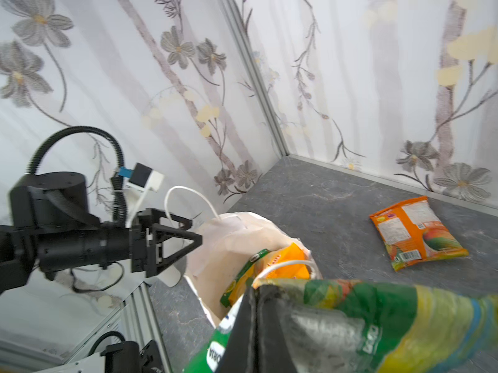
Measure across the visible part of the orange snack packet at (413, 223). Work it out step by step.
True size ≈ 14.4 cm
Edges: (403, 200), (430, 260)
Size in the image = √((430 − 403)² + (260 − 200)²) = 66 px
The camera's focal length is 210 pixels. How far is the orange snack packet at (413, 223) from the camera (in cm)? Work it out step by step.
Distance = focal length × true size / size in the image = 210 × 14.4 / 66 = 45.8 cm
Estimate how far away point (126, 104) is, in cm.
58.6
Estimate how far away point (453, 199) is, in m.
0.52
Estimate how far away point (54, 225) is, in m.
0.27
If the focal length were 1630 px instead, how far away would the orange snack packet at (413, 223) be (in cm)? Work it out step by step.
Distance = focal length × true size / size in the image = 1630 × 14.4 / 66 = 355.6 cm
